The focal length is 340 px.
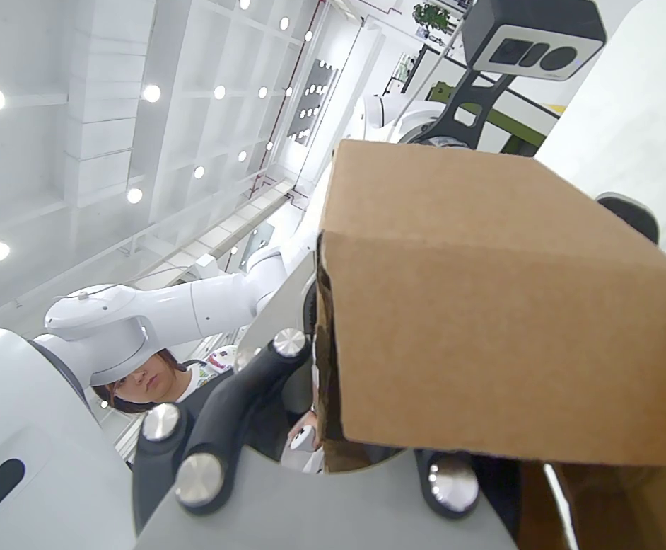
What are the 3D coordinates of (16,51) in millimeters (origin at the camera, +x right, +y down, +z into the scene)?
(-2744, -1901, 2554)

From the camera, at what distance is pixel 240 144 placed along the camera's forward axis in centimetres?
568.7

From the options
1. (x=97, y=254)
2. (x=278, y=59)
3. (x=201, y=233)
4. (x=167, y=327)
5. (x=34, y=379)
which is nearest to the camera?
(x=34, y=379)

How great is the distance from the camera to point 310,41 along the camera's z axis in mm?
5265

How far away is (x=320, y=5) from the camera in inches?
196.28

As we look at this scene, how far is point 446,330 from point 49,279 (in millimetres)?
5404

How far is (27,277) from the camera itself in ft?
12.783

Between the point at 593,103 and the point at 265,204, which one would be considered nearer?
the point at 593,103

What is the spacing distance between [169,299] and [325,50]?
5995 millimetres

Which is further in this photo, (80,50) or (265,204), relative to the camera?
(265,204)

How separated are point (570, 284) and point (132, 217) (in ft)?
18.596

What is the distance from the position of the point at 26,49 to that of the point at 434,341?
4.246 m

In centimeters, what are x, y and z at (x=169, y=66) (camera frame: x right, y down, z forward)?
(-206.5, -261.1, 392.7)

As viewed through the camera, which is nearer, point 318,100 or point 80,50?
point 80,50

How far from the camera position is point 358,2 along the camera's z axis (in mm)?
4564

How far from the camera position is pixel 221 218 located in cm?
626.0

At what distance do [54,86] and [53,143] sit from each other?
636 millimetres

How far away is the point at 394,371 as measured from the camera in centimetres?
6.2

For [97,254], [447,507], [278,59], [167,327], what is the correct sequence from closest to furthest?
1. [447,507]
2. [167,327]
3. [97,254]
4. [278,59]

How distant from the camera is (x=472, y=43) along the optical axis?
16.3cm

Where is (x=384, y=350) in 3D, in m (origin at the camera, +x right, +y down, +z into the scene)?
(0.009, 0.014, 0.063)

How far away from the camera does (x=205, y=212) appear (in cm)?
586.6

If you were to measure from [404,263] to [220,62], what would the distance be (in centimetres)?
548.3
